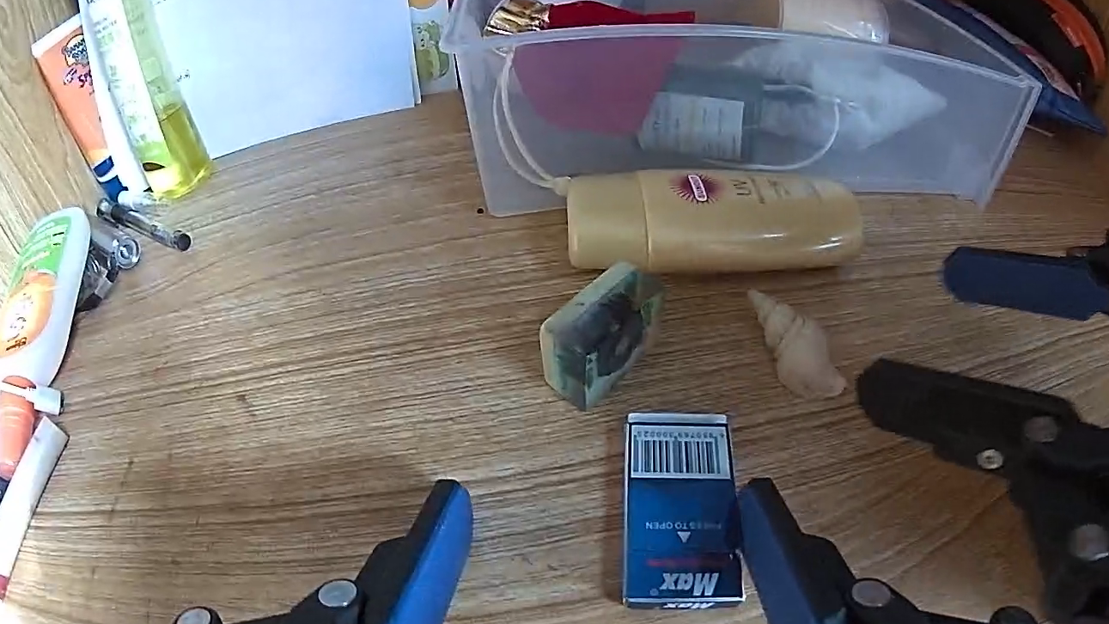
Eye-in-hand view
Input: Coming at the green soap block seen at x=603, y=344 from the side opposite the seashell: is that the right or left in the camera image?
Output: left
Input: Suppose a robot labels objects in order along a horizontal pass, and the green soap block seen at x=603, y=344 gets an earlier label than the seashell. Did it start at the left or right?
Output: left
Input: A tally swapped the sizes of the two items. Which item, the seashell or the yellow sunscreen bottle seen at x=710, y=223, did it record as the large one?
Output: the seashell
